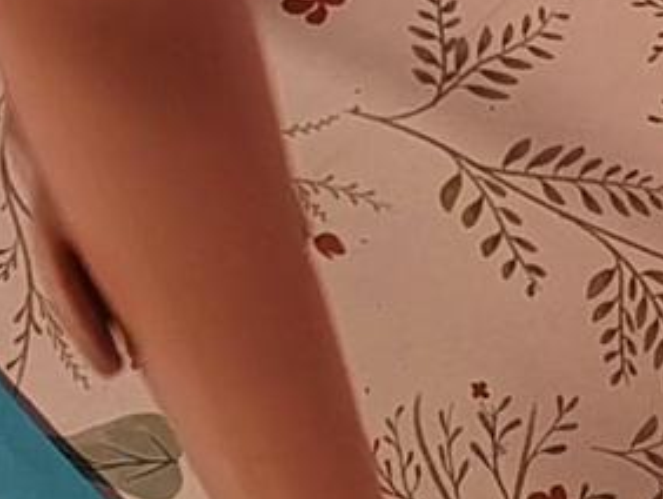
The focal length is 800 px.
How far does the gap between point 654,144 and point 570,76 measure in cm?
2.9

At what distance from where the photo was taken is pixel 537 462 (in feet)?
0.565

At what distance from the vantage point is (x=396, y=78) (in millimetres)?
199

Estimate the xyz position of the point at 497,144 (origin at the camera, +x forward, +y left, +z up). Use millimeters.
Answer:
(195, -41, 26)

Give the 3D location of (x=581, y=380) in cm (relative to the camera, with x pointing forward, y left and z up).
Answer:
(17.8, -5.8, -3.1)

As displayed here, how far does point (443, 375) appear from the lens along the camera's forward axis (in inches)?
6.98

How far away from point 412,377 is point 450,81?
0.249 ft

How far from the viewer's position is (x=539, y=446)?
0.173 m

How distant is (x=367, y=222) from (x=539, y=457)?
67 mm

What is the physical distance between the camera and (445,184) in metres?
0.191

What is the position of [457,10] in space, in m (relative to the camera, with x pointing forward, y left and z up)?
(0.206, -0.034, 0.064)

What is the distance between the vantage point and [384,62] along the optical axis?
0.200 metres

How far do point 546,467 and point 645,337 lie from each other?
4.0 centimetres

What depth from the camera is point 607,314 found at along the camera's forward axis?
183 mm

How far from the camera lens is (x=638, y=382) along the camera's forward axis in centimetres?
17.8

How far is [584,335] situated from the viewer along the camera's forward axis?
7.14 inches

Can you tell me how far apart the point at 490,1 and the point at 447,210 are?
63 mm
